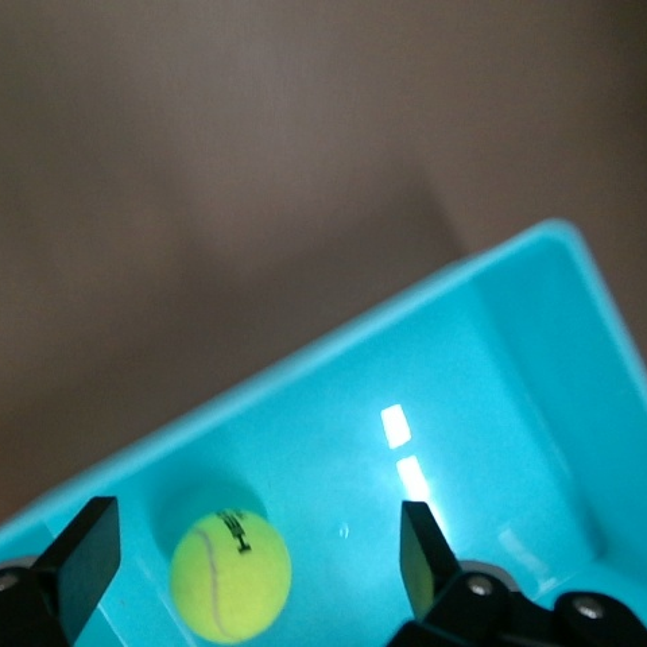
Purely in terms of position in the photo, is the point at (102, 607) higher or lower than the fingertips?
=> Lower.
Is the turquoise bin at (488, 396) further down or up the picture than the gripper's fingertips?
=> Up.
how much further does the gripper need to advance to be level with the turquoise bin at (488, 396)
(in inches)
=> 5.9 in.
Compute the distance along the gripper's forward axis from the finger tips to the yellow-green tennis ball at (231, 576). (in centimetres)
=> 7.7 cm.
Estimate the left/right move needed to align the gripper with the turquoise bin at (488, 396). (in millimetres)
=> Right 127 mm.
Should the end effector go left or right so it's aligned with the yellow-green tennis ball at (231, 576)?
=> Left.
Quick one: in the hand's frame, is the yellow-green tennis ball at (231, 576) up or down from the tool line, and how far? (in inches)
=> Down 2.7 in.
